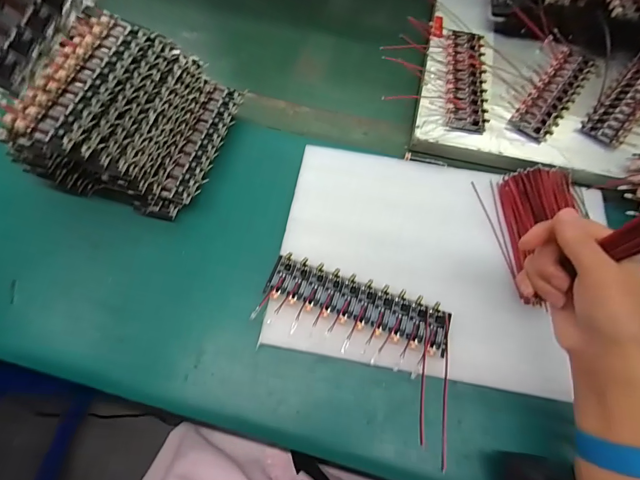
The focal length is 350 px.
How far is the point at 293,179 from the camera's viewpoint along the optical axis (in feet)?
1.249

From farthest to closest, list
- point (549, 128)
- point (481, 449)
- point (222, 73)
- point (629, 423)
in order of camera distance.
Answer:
point (222, 73)
point (549, 128)
point (481, 449)
point (629, 423)

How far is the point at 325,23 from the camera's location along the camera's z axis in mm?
539

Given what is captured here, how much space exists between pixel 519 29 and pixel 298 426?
0.556m

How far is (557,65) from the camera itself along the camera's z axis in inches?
17.65

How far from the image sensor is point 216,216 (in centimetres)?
37.3

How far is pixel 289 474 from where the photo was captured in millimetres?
378

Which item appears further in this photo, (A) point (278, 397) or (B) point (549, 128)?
(B) point (549, 128)

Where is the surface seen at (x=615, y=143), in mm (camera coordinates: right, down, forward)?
(321, -105, 395)

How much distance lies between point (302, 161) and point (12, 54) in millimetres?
247

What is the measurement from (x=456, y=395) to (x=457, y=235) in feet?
0.490

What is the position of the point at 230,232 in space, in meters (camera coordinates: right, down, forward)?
(-0.094, -0.008, 0.369)

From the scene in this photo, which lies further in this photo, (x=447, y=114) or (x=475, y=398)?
(x=447, y=114)

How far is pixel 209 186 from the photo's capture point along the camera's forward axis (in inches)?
14.84

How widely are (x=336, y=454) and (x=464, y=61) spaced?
0.456 meters

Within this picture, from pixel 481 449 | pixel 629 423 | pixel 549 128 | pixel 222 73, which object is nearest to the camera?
pixel 629 423

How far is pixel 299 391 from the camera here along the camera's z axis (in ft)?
0.964

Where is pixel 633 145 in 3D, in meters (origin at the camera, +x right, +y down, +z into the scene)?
(0.333, -0.100, 0.386)

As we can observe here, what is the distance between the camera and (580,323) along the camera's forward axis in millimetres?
238

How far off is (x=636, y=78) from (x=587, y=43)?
0.240 feet

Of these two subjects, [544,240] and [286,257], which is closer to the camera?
[544,240]

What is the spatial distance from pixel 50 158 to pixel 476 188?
417 mm

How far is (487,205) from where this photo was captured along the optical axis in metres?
0.370
